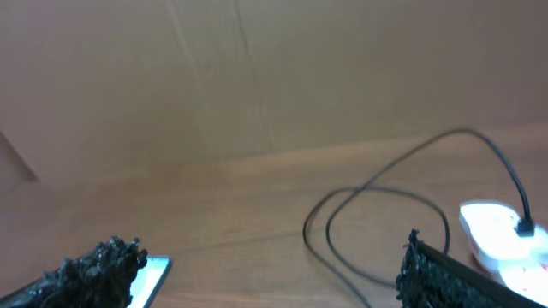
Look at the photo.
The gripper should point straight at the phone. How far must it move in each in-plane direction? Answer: left: 0.198 m and down: 0.296 m
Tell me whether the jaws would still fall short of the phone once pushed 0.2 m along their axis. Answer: yes
